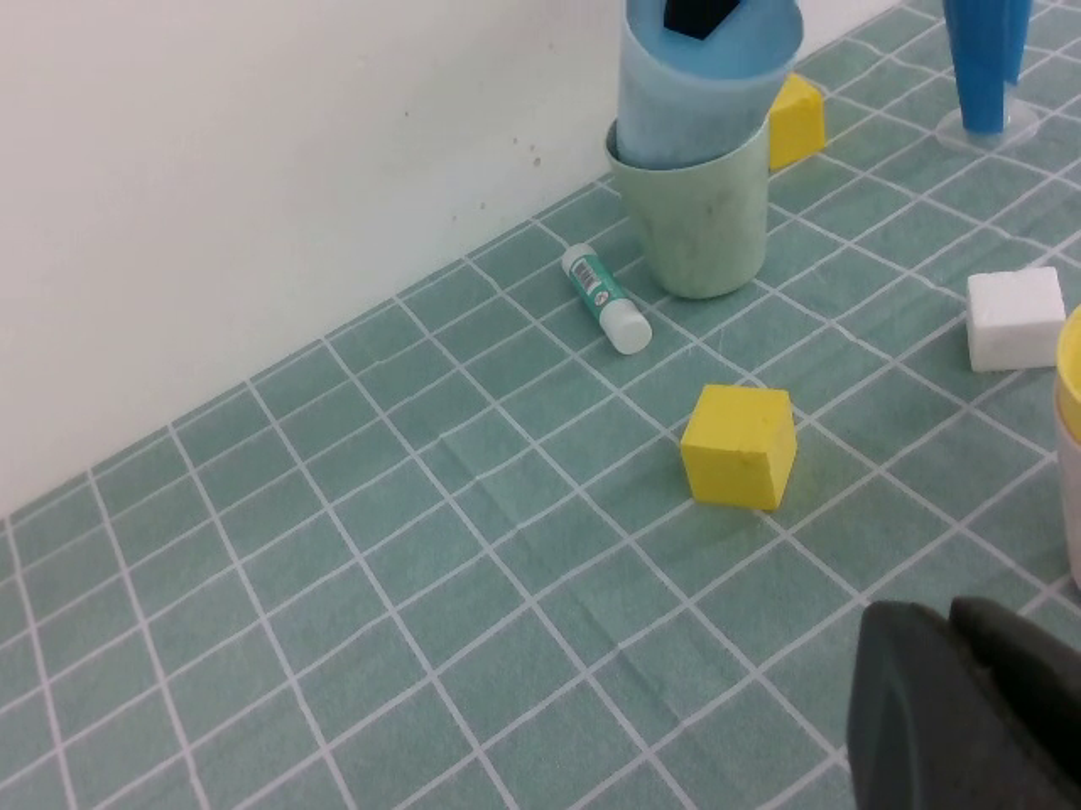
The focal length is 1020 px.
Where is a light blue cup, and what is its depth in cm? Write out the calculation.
Position in the image: (696, 97)
Endpoints: (620, 84), (781, 84)
Apparent size = 781 − 620 = 161 px
Real size ≈ 6.8 cm
Distance = focal length × real size / apparent size = 1020 × 6.8 / 161 = 43.1 cm
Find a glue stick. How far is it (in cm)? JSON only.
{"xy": [625, 324], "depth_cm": 49.8}
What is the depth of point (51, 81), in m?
0.461
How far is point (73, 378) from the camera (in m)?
0.534
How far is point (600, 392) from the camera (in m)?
0.494
